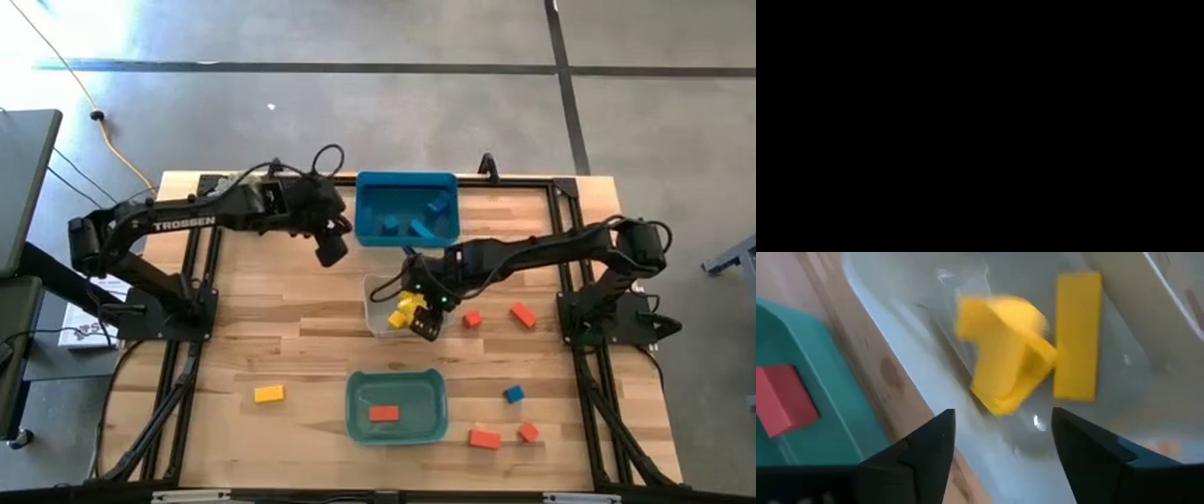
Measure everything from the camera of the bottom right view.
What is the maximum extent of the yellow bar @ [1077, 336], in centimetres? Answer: About 9.2 centimeters
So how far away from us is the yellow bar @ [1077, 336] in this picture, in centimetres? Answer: About 16.2 centimeters
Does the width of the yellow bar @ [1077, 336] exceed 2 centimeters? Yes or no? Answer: Yes
